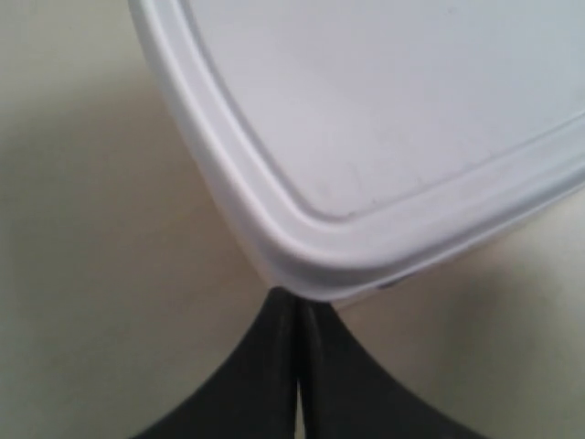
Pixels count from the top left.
(1) Along the viewing direction, how far away is pixel column 474, row 355?
Solution: ~15.9 cm.
(2) Camera-to-pixel column 318, row 330 range?
Solution: ~9.1 cm.
(3) In this photo, does pixel column 164, row 133 lie less than 10 cm from the point the shot was taken from? (yes/no)
Solution: No.
(4) which of pixel column 445, row 297 and pixel column 155, row 418 does the camera see from farther away
Solution: Pixel column 445, row 297.
